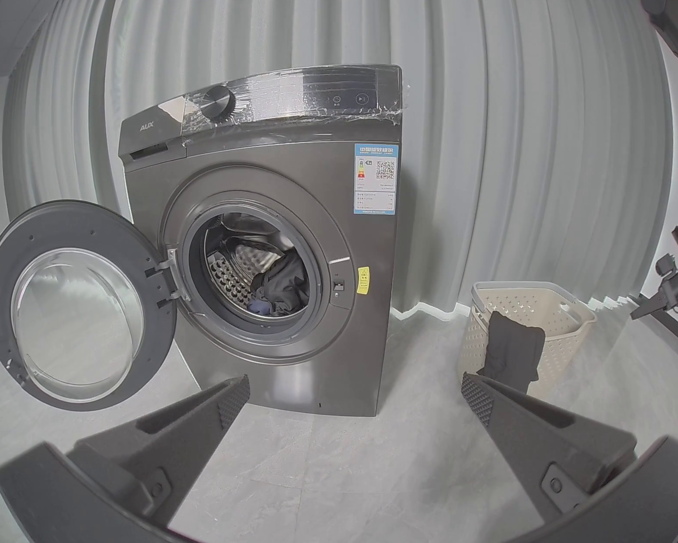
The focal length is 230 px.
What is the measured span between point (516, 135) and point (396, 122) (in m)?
0.82

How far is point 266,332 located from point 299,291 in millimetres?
151

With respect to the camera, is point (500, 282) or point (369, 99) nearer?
point (369, 99)

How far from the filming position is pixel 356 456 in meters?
0.51

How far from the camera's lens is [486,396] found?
7.5 cm

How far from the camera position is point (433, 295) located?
1.09 meters

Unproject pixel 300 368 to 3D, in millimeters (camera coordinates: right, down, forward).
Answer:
(-96, 238, 532)

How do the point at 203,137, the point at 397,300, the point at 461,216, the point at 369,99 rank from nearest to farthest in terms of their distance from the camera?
the point at 369,99, the point at 203,137, the point at 461,216, the point at 397,300

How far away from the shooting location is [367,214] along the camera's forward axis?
1.175ft

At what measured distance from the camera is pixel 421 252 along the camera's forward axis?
38.76 inches

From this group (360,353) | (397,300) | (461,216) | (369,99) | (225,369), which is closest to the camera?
(369,99)

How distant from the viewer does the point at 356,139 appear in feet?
1.01

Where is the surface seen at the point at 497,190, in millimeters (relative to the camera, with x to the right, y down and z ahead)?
(685, -350, 811)

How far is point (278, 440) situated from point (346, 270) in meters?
0.55

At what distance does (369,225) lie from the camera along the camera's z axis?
366 millimetres

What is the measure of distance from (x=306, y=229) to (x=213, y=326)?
362mm

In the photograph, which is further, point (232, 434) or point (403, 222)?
point (403, 222)

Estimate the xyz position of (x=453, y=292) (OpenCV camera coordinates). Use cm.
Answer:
(55.6, 10.5, 102.5)

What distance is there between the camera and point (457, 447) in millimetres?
493

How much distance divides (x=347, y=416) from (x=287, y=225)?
588 millimetres

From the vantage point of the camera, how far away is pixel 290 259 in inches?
26.08

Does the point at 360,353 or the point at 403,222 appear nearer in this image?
the point at 360,353

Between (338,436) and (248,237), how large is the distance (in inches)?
26.93
